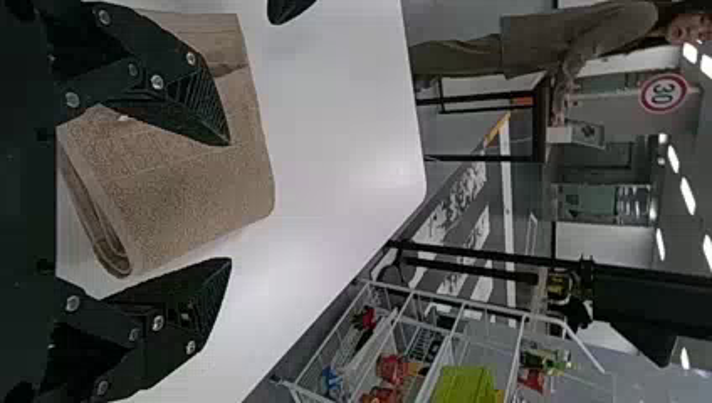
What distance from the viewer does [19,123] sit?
0.307ft

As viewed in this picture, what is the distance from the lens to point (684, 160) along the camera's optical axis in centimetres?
673.6

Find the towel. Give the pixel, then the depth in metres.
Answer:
(185, 185), 0.314 metres

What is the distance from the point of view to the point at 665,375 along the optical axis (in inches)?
77.27

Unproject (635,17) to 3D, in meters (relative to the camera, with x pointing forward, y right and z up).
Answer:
(1.552, 1.176, 0.783)

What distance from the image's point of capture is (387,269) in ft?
7.649

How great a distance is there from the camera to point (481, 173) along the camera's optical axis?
13.848 feet

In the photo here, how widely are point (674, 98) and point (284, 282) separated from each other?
531.0 cm

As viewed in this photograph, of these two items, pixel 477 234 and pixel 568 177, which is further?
pixel 568 177

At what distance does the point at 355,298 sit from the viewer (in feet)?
6.297

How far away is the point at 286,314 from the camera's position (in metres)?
0.495

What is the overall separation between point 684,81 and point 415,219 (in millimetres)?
3645

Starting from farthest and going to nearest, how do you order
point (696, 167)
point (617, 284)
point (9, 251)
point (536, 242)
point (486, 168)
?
1. point (536, 242)
2. point (696, 167)
3. point (486, 168)
4. point (617, 284)
5. point (9, 251)

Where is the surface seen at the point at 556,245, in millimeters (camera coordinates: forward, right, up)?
(9651, 5192, -1226)

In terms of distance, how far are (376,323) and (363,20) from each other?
5.801 feet

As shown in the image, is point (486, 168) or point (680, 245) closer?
point (486, 168)

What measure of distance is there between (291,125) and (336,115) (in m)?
0.103

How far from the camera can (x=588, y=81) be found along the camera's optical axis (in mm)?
8379
